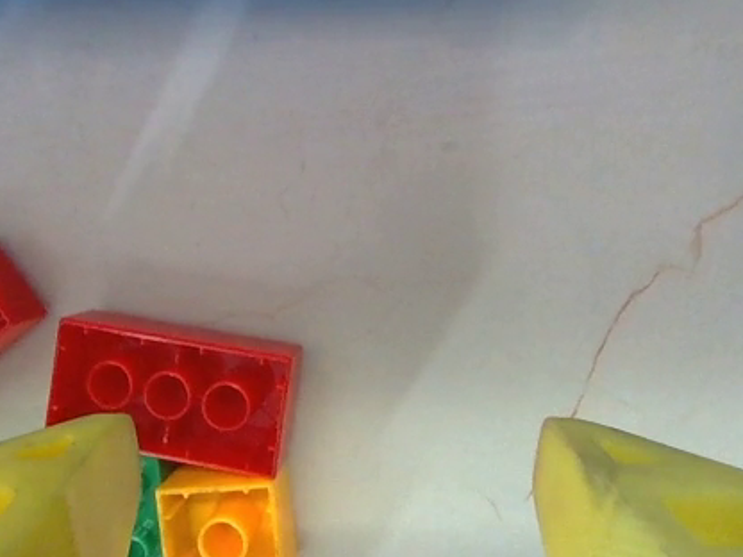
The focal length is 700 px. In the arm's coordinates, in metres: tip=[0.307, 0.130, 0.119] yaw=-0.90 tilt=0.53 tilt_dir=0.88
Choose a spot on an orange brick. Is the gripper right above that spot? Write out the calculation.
Orange brick: at (225, 540)
Where the gripper would land: (380, 336)
Offset right in the picture ~ -0.040 m
Offset up in the picture ~ -0.052 m
Picture right, in the arm's axes = (cos(yaw), sin(yaw)) = (cos(-0.90), sin(-0.90)) = (0.622, -0.783)
Picture up, in the arm's axes = (-sin(yaw), cos(yaw)) = (0.783, 0.622)
Move = offset right * picture right + offset up * picture up = -0.040 * (0.622, -0.783) + (-0.052) * (0.783, 0.622) = (-0.066, -0.001) m
Goal = tip + move = (0.307, 0.130) + (-0.066, -0.001) = (0.241, 0.129) m
Distance to move = sqrt((-0.066)**2 + (-0.001)**2) = 0.066 m
Lined up (within 0.02 m)? 0.066 >= 0.02, so no
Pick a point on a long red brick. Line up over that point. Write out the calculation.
Long red brick: at (177, 391)
Where the gripper would land: (380, 336)
Offset right in the picture ~ -0.053 m
Offset up in the picture ~ -0.013 m
Picture right, in the arm's axes = (cos(yaw), sin(yaw)) = (cos(-0.90), sin(-0.90)) = (0.622, -0.783)
Picture up, in the arm's axes = (-sin(yaw), cos(yaw)) = (0.783, 0.622)
Move = offset right * picture right + offset up * picture up = -0.053 * (0.622, -0.783) + (-0.013) * (0.783, 0.622) = (-0.043, 0.033) m
Goal = tip + move = (0.307, 0.130) + (-0.043, 0.033) = (0.264, 0.163) m
Distance to move = sqrt((-0.043)**2 + 0.033**2) = 0.054 m
Lined up before moving (within 0.02 m)? 0.054 >= 0.02, so no
